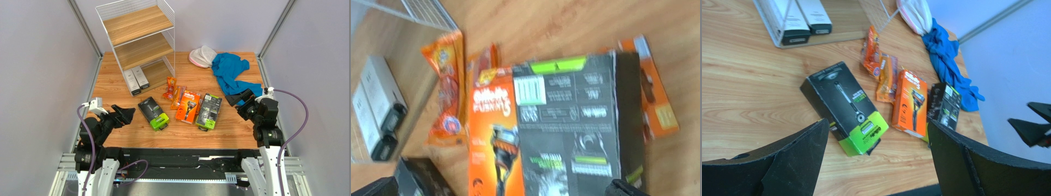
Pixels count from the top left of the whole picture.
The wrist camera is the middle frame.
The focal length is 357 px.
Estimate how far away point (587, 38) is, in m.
0.39
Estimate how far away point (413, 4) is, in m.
0.62
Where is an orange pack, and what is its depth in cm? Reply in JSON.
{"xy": [653, 100], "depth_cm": 32.3}
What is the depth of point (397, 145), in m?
0.68
